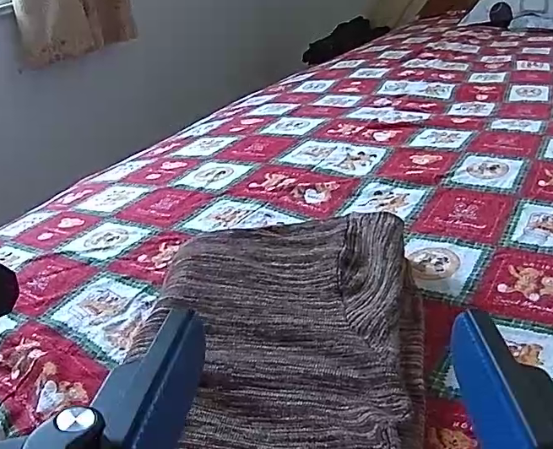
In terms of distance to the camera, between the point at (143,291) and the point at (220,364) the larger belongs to the point at (143,291).
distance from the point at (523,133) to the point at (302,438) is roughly fifty-seven centimetres
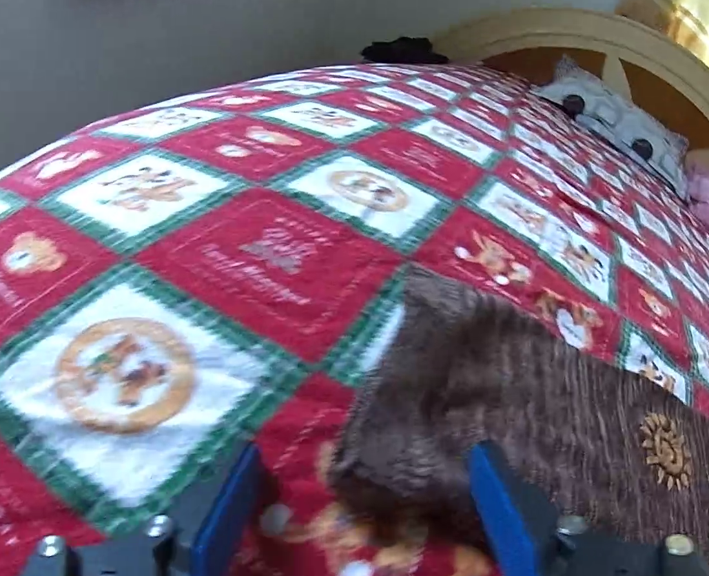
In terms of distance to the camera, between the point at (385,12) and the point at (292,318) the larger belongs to the point at (385,12).
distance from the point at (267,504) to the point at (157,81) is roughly one hundred twenty-four centimetres
